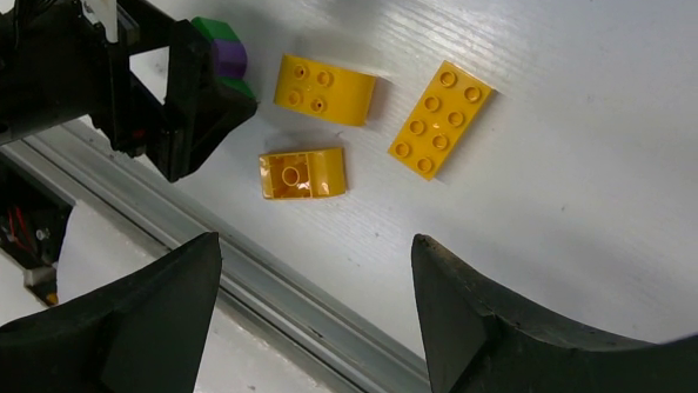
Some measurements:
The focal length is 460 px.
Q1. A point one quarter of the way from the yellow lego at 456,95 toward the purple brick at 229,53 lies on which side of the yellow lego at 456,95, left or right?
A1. Left.

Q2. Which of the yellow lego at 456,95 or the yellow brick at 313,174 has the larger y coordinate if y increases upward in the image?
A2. The yellow lego.

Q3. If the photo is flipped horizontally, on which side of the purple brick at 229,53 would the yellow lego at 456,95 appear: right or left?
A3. Left.

